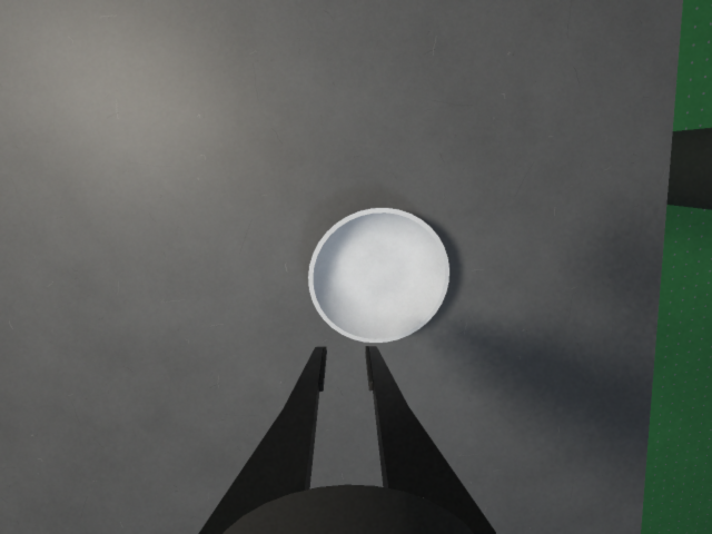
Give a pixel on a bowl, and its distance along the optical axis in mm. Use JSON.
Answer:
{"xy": [378, 275], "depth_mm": 252}

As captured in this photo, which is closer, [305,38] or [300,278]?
[305,38]

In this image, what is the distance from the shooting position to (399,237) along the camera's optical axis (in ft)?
0.80

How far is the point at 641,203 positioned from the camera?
255 mm

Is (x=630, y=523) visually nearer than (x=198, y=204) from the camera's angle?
No

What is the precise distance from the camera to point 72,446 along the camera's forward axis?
0.28m

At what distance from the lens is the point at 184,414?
278 mm

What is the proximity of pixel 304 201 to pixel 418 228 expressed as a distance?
0.08 metres

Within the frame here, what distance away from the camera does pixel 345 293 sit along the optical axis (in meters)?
0.25

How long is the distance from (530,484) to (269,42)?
0.43m

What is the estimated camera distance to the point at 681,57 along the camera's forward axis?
97.6cm

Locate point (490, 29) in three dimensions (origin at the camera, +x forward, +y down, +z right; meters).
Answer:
(0.215, -0.150, 0.084)

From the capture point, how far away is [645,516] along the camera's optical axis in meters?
1.52

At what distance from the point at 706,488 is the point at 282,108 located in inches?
90.81

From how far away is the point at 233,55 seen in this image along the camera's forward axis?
0.683 ft

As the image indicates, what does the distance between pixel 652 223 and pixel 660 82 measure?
3.86 inches

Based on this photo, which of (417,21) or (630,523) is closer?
(417,21)

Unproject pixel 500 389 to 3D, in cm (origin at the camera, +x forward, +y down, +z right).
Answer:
(29.4, 10.6, 12.4)
